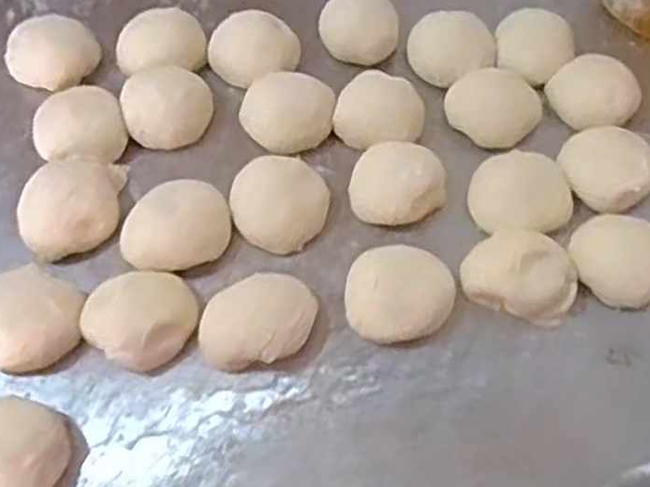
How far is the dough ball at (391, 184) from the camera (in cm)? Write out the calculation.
Opposite edges: (348, 185), (445, 185)
Physical span ~ 7.5 cm
Span in pixels = 445 - 348 = 97 px
Focal length ~ 740 px
Depth = focal length * physical span / span in pixels = 740 * 7.5 / 97 = 57.2 cm
